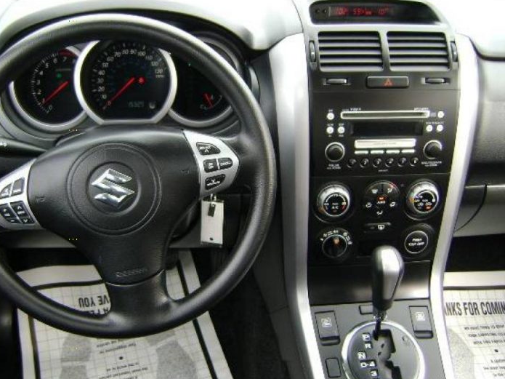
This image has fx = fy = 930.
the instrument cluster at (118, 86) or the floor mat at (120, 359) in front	the instrument cluster
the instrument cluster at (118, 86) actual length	33 cm
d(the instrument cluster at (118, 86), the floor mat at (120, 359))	50 cm
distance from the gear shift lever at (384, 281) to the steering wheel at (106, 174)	41 cm
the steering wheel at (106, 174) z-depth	119 cm
